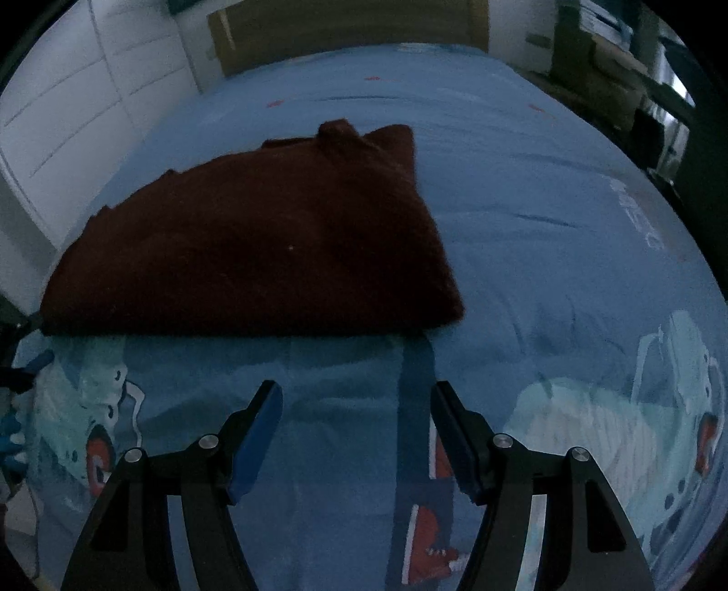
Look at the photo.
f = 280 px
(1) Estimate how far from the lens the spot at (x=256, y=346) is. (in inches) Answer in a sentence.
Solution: The estimated depth of the spot at (x=256, y=346) from the camera is 7 in.
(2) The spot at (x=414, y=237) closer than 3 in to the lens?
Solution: Nope.
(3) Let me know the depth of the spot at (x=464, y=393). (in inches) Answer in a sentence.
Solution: The camera is separated from the spot at (x=464, y=393) by 5 in.
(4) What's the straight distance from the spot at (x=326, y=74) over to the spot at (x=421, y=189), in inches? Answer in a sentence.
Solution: The 3D distance between the spot at (x=326, y=74) and the spot at (x=421, y=189) comes to 27 in.
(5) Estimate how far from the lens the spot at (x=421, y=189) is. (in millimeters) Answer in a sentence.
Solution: Measured from the camera, the spot at (x=421, y=189) is 228 mm away.
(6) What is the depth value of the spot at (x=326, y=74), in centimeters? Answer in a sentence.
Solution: From the viewpoint of this photo, the spot at (x=326, y=74) is 59 cm away.
